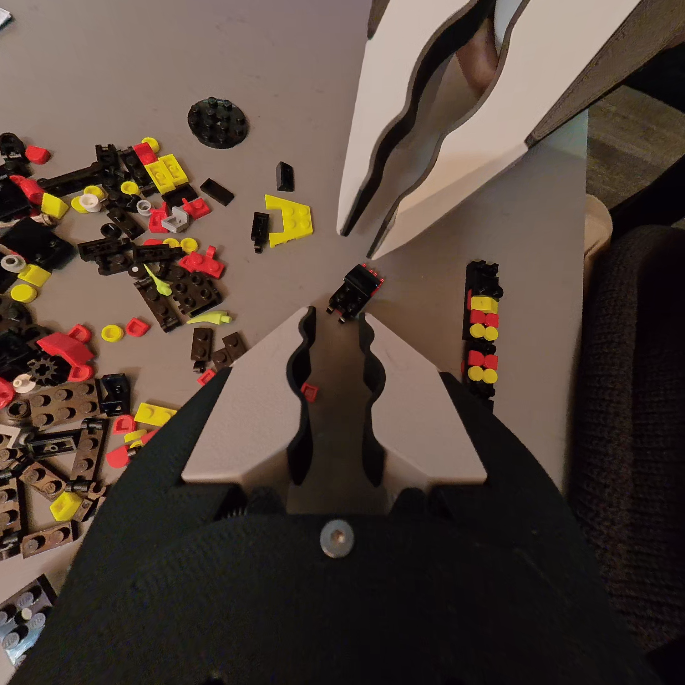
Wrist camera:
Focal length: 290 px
range to the spot at pixel (527, 467)	7 centimetres
depth order the spot at pixel (445, 141) vs the spot at pixel (179, 400) - farther	the spot at pixel (179, 400)
deeper object, the spot at pixel (283, 532) vs the spot at pixel (19, 609)	the spot at pixel (19, 609)
real distance the spot at pixel (283, 532) to the spot at pixel (179, 400)	11 centimetres
the spot at pixel (133, 72) distance from viewpoint	17 centimetres
the spot at pixel (445, 141) distance from the spot at pixel (19, 609)	22 centimetres
